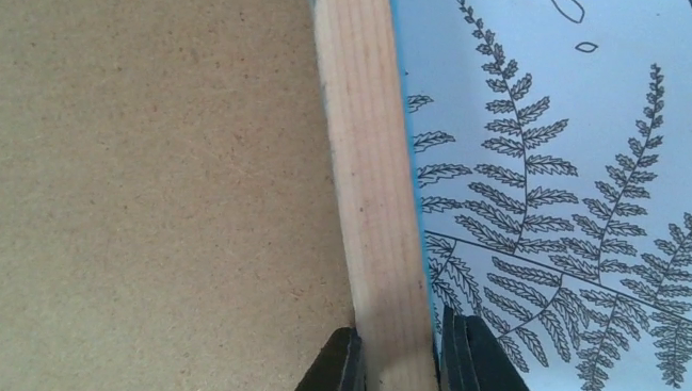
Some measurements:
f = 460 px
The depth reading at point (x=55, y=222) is 12 centimeters.
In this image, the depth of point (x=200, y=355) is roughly 11 centimeters.
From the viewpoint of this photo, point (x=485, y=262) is 10 centimeters away.
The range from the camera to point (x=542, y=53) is 9 centimeters.
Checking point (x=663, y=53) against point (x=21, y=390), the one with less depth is point (x=663, y=53).
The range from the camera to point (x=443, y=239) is 10 centimeters.
